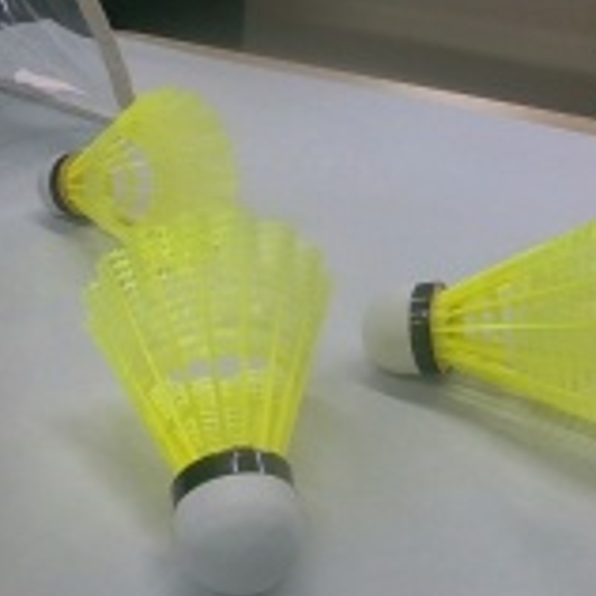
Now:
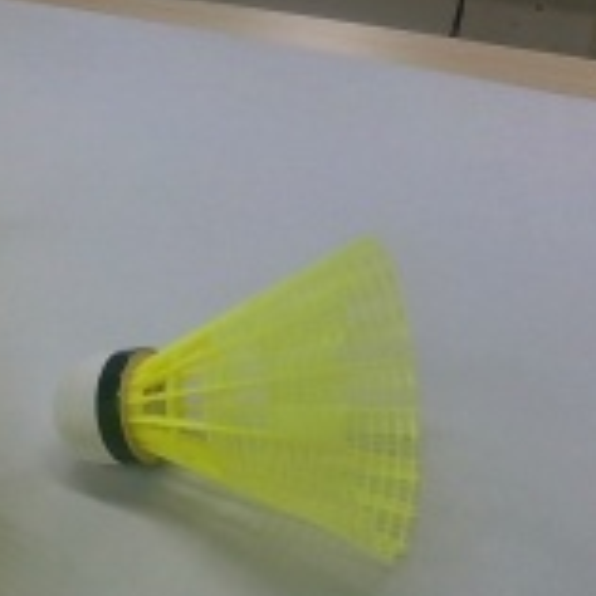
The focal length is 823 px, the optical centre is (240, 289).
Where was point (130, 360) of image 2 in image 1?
[435, 287]
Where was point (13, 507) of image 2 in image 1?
[326, 395]
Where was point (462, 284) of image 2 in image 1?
out of view
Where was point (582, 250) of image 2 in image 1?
out of view
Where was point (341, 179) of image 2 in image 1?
[555, 210]
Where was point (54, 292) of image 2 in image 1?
[324, 264]
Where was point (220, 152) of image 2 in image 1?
[444, 183]
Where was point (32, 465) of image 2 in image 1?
[334, 371]
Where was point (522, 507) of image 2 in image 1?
out of view
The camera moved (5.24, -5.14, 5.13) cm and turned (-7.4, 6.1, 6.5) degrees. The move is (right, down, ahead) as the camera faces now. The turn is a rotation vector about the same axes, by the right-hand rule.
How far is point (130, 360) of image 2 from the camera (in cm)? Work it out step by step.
In image 1: (435, 287)
Lens distortion: small
Corrected for the turn = (435, 287) rotated by (7.4, -6.1, -6.5) degrees = (339, 164)
Shift in x = 339 - 130 = 209 px
Pixels from centre = 339 - 240 = 99 px
Depth = (focal length * move right - pixels from centre * move ahead) / shift = (823 * 5.24 - 99 * 5.13) / 209 = (4312.52 - 507.87) / 209 = 3804.65 / 209 = 18.2 cm
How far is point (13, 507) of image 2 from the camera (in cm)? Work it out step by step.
In image 1: (326, 395)
Lens distortion: small
Corrected for the turn = (326, 395) rotated by (7.4, -6.1, -6.5) degrees = (243, 283)
Shift in x = 243 - 13 = 230 px
Pixels from centre = 243 - 240 = 3 px
Depth = (focal length * move right - pixels from centre * move ahead) / shift = (823 * 5.24 - 3 * 5.13) / 230 = (4312.52 - 15.39) / 230 = 4297.13 / 230 = 18.7 cm
